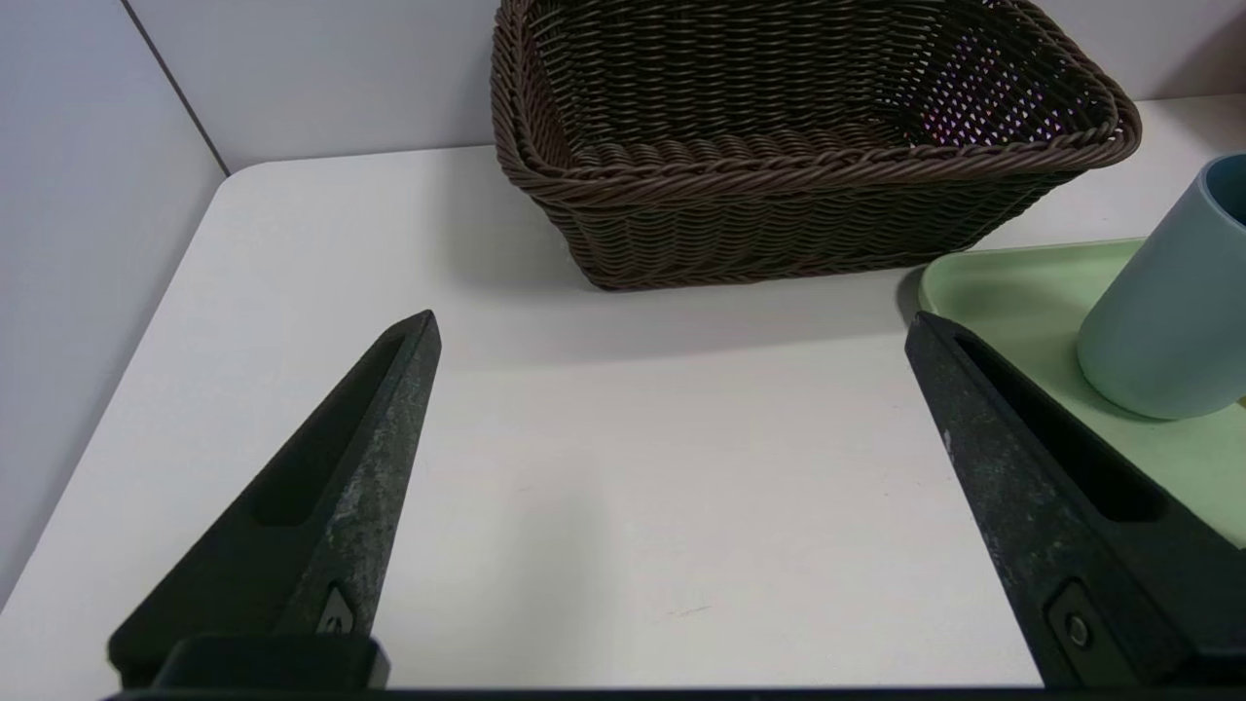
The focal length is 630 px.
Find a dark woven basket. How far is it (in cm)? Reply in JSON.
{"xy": [779, 225], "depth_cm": 30.4}
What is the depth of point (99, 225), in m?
0.325
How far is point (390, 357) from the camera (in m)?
0.104
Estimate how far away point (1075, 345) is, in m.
0.319
